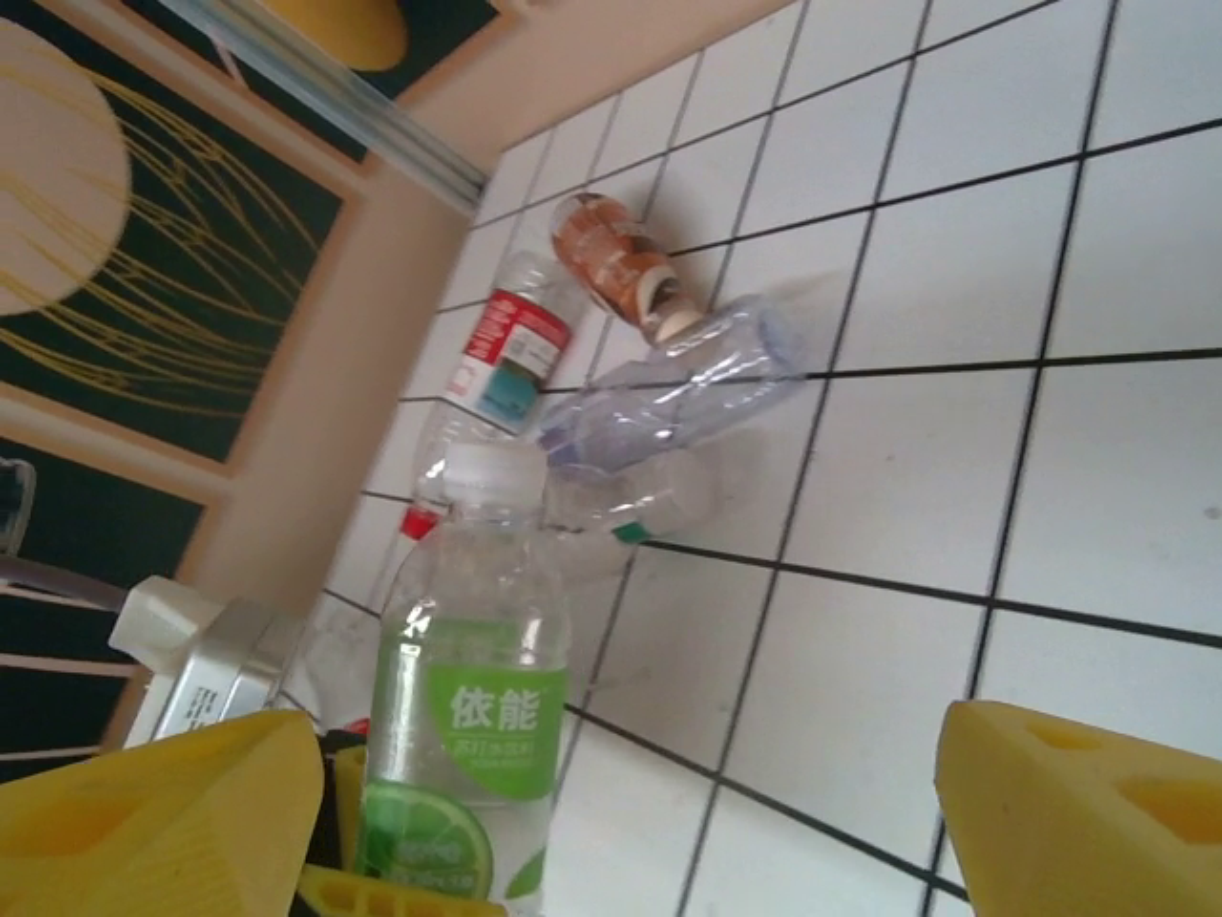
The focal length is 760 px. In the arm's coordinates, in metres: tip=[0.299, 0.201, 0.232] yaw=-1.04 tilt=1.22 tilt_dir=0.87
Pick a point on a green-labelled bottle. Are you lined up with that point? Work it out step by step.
Green-labelled bottle: pixel (468, 747)
Where the gripper would land if lowered vertically: (1139, 890)
Offset right in the image ≈ -0.119 m
Offset up in the image ≈ 0.035 m
Image right, in the arm's axes = (cos(yaw), sin(yaw)) = (cos(-1.04), sin(-1.04)) = (0.506, -0.862)
Image up, in the arm's axes = (-sin(yaw), cos(yaw)) = (0.862, 0.506)
Move = offset right * image right + offset up * image up = -0.119 * (0.506, -0.862) + 0.035 * (0.862, 0.506) = (-0.030, 0.120) m
Goal = tip + move = (0.299, 0.201) + (-0.030, 0.120) = (0.269, 0.321) m
Distance to move = sqrt((-0.030)^2 + 0.120^2) = 0.124 m
Lined up (within 0.02 m)? 0.124 >= 0.02, so no
